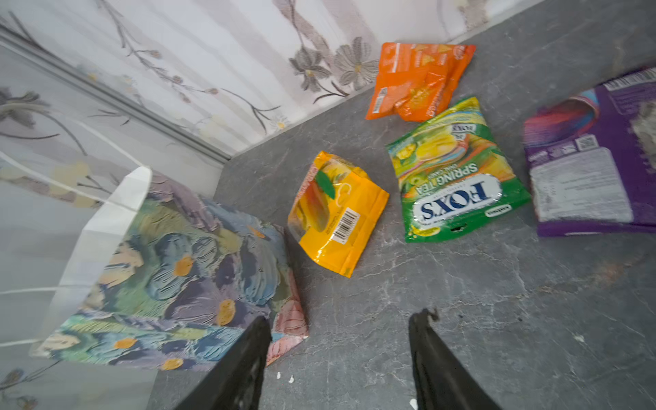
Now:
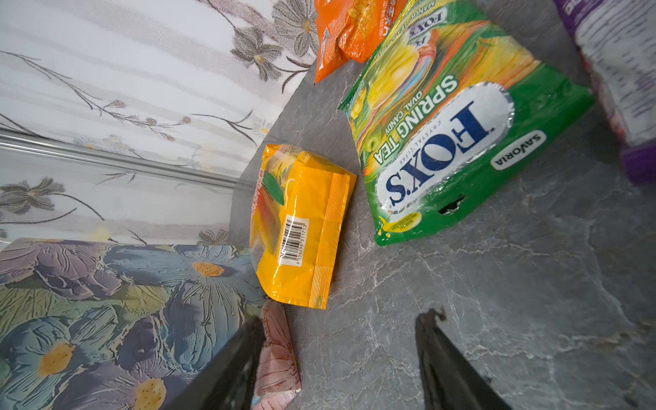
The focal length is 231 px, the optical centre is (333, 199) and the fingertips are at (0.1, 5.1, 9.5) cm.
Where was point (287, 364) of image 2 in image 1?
[302, 316]
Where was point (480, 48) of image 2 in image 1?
[490, 157]
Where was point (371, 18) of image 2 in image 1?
[423, 100]
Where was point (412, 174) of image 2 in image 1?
[441, 206]
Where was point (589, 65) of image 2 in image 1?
[532, 185]
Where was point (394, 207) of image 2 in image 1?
[424, 221]
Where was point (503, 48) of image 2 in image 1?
[501, 161]
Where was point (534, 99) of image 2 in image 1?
[510, 191]
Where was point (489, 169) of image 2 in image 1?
[483, 215]
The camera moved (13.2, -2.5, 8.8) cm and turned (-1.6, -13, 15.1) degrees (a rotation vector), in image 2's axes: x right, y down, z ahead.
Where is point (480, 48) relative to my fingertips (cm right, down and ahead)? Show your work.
Match in image 1: (490, 157)
Lens distortion: small
Corrected for the turn = (490, 157) rotated by (1.6, 13, -15.1) degrees = (561, 85)
Parallax in x = 561 − 480 = 81 px
Pixels from centre = 561 − 333 = 228 px
Depth = (focal length × move right − pixels from centre × move ahead) ÷ parallax = (231 × 13.2 − 228 × 8.8) ÷ 81 = (3049.2 − 2006.4) ÷ 81 = 1042.8 ÷ 81 = 12.9 cm
Right of the camera ≈ 8.2 cm
Down from the camera ≈ -7.9 cm
From the fingertips = (right, down, depth) − fingertips = (8.2, -7.9, 12.9) − (0.1, 5.1, 9.5) = (8.1, -13.0, 3.4) cm
Is that point where the fingertips would close? no
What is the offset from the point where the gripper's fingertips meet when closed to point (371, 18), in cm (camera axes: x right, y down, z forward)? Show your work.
Match in image 1: (423, 100)
Lens distortion: small
Corrected for the turn = (423, 100) rotated by (1.6, 13, -15.1) degrees = (456, 51)
Parallax in x = 456 − 371 = 85 px
Pixels from centre = 456 − 333 = 123 px
Depth = (focal length × move right − pixels from centre × move ahead) ÷ parallax = (231 × 13.2 − 123 × 8.8) ÷ 85 = (3049.2 − 1082.4) ÷ 85 = 1966.8 ÷ 85 = 23.1 cm
Right of the camera ≈ 3.8 cm
Down from the camera ≈ -16.8 cm
From the fingertips = (right, down, depth) − fingertips = (3.8, -16.8, 23.1) − (0.1, 5.1, 9.5) = (3.7, -21.9, 13.6) cm
Is that point where the fingertips would close? no
